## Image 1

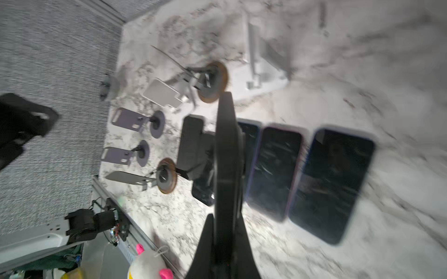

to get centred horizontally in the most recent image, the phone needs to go left.
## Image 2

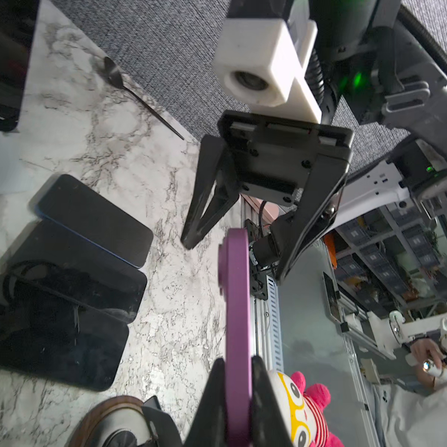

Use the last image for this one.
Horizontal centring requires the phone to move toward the right.
